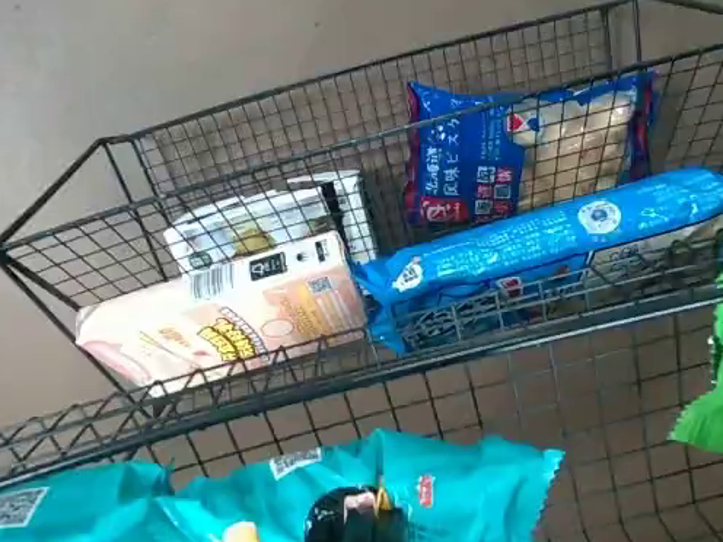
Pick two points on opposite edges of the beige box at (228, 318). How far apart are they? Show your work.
True span ≈ 15.3 cm
Opposite edges: (98, 359), (352, 281)
Apparent span = √((352 - 98)² + (359 - 281)²) = 266 px
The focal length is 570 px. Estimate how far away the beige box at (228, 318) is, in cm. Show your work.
Distance from the camera = focal length × true span / apparent span = 570 × 15.3 / 266 = 32.8 cm
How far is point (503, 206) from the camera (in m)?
0.46
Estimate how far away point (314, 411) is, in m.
0.56
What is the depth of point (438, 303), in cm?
31.9
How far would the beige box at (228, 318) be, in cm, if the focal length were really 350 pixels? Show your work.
Distance from the camera = focal length × true span / apparent span = 350 × 15.3 / 266 = 20.1 cm
